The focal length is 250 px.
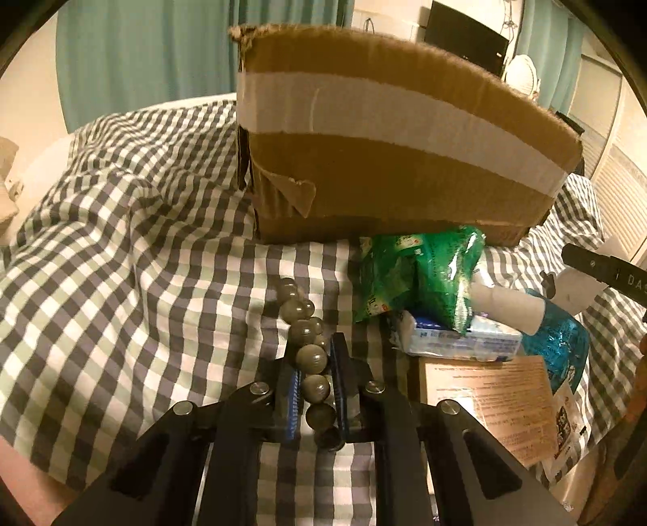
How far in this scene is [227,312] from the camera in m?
0.136

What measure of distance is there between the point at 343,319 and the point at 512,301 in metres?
0.108

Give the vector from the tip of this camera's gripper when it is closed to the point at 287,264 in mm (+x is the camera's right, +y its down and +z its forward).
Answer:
(-17, -43, 29)

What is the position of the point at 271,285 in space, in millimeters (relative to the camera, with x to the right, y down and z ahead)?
(-27, 5, 156)

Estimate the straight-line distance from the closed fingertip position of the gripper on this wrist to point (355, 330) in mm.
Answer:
31

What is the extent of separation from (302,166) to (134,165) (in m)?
0.219

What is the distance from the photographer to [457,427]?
57 mm

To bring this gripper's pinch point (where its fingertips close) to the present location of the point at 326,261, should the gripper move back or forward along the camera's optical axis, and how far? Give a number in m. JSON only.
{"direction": "forward", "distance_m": 0.035}

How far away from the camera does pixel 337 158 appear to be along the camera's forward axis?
0.371 feet

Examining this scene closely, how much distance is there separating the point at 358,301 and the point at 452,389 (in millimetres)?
80

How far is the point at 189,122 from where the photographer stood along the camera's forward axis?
0.287 metres

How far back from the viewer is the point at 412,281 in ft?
0.386

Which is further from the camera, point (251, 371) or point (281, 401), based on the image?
point (251, 371)

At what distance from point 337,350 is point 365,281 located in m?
0.061

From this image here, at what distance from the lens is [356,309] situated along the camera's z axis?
0.154 metres

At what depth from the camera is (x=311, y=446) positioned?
0.105 metres

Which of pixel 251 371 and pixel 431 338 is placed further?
pixel 251 371

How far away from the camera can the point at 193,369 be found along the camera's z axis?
124 mm

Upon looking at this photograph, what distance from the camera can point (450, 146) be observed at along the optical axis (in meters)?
0.107

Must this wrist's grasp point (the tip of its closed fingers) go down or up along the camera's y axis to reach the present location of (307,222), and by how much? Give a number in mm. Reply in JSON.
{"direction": "up", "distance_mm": 68}

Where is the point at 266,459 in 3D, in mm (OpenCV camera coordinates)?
(-24, 92, 99)

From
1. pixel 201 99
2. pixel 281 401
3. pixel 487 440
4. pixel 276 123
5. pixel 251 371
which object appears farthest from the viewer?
pixel 201 99

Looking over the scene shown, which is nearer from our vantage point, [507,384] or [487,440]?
[487,440]

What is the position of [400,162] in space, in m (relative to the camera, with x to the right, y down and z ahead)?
(0.046, -0.061, 0.116)

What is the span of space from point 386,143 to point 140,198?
0.569ft

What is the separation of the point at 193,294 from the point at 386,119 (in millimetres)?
145

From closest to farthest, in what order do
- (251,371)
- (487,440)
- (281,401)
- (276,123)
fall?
(487,440), (281,401), (276,123), (251,371)
